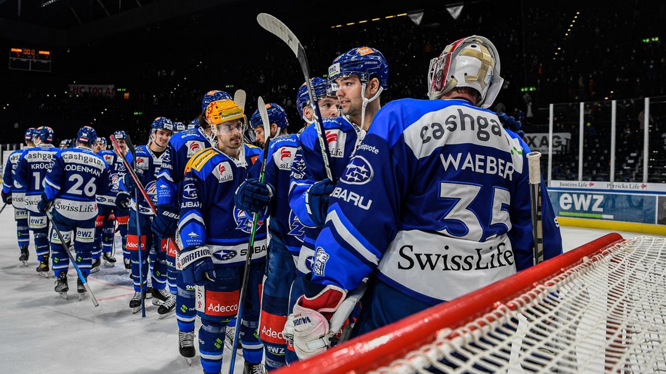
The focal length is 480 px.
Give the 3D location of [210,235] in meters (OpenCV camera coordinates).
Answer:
(-0.69, 0.27, 2.72)

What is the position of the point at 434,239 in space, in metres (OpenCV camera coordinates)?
(0.26, 0.13, 1.23)

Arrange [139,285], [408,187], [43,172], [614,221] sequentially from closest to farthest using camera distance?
1. [408,187]
2. [139,285]
3. [43,172]
4. [614,221]

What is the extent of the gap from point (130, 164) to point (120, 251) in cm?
356

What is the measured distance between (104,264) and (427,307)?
6214mm

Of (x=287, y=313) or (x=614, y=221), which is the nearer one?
(x=287, y=313)

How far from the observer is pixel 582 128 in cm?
947

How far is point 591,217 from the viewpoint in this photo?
9434mm

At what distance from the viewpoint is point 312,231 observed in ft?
7.20

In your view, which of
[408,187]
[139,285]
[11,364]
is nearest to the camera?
[408,187]

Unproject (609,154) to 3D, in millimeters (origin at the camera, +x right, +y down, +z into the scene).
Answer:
(5271, -623, 9130)

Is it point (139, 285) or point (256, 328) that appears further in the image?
point (139, 285)

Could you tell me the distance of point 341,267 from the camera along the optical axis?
3.89 feet

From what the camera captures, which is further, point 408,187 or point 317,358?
point 408,187

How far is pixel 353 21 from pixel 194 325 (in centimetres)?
1374

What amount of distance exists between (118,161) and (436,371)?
20.7 ft

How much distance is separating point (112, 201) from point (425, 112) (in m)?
5.61

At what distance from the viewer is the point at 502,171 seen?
4.42ft

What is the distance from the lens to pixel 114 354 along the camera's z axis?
131 inches

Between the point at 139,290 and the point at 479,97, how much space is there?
415 centimetres

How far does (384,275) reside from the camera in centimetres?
126

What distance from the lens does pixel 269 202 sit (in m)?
2.42

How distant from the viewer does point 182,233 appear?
2583 millimetres
